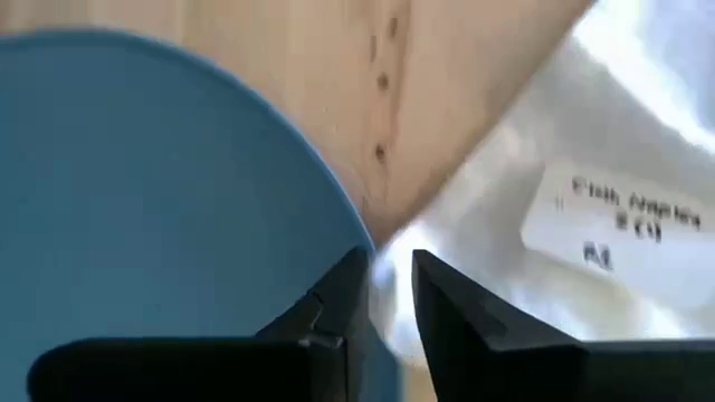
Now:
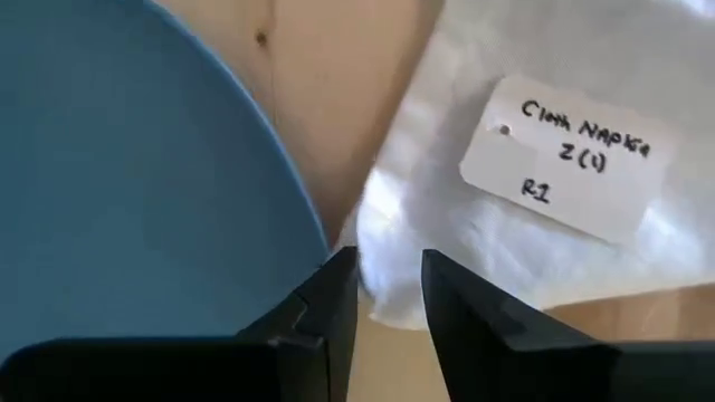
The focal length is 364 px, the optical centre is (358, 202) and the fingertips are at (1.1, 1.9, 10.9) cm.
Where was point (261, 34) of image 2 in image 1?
[380, 148]
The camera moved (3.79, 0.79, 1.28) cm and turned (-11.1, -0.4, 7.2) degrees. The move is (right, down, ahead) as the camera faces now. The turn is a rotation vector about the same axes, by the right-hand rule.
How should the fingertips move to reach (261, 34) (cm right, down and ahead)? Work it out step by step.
In image 1: (380, 148)
Lens distortion: small
Without the rotation = (380, 148) rotated by (11.1, 0.4, -7.2) degrees = (372, 70)
Parallax in x = 372 - 261 = 111 px
Pixels from centre = 372 - 358 = 14 px
Depth = (focal length * move right - pixels from centre * move ahead) / parallax = (364 * 3.79 - 14 * 1.28) / 111 = (1379.56 - 17.92) / 111 = 1361.64 / 111 = 12.3 cm
Right of the camera = (x - centre x) * depth / focal length = (261 - 358) * 12.3 / 364 = -3.3 cm
Down from the camera = (y - centre y) * depth / focal length = (34 - 202) * 12.3 / 364 = -5.7 cm
Offset = (right, down, depth) - fingertips = (-3.3, -5.7, 12.3) - (1.1, 1.9, 10.9) = (-4.4, -7.6, 1.4) cm
Between the fingers? no
